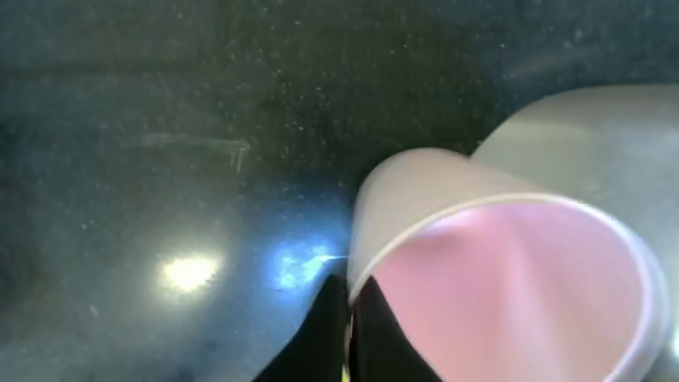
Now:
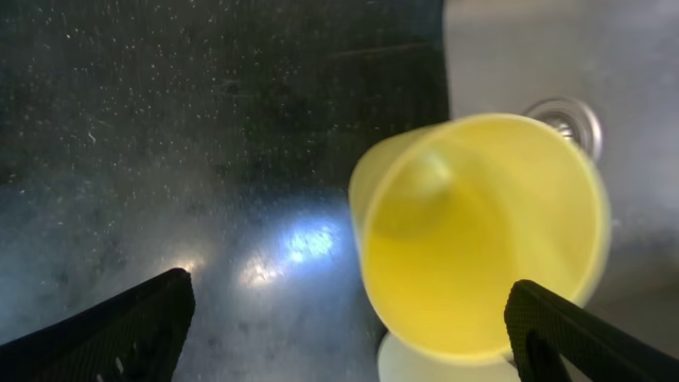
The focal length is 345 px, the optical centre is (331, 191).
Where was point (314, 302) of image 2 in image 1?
out of view
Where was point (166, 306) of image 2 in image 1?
on the gripper
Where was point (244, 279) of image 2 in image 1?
out of view
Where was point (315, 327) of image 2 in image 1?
out of view
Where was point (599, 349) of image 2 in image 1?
on the gripper
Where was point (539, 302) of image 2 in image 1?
on the gripper
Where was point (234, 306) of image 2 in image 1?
out of view
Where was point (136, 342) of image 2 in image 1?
on the gripper
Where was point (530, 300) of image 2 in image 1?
on the gripper
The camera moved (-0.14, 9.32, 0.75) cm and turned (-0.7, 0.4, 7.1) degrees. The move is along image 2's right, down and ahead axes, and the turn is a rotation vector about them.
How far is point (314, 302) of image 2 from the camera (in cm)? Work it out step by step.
Same point in image 1: out of view, so can't triangulate
Depth ≈ 18.1 cm
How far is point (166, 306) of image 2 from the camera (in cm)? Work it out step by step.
Same point in image 1: it moves with the camera, so can't triangulate
Depth ≈ 8.7 cm
